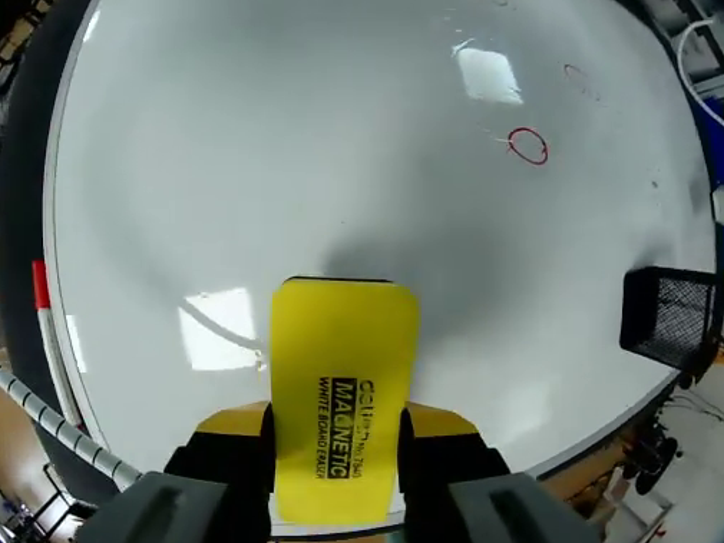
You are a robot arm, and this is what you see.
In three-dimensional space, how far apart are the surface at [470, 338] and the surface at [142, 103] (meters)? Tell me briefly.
Roughly 0.262 metres.
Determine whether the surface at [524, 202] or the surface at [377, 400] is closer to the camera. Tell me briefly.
Should be the surface at [377, 400].
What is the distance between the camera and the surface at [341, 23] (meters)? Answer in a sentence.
That's 0.151 metres.
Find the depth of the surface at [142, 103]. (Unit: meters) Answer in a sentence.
It's roughly 0.138 metres from the lens.
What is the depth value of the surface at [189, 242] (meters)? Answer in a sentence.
It's roughly 0.149 metres from the lens.
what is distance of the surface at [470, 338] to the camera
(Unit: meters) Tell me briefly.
0.174 metres, roughly.
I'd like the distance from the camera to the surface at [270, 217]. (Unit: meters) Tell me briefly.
About 0.155 metres.
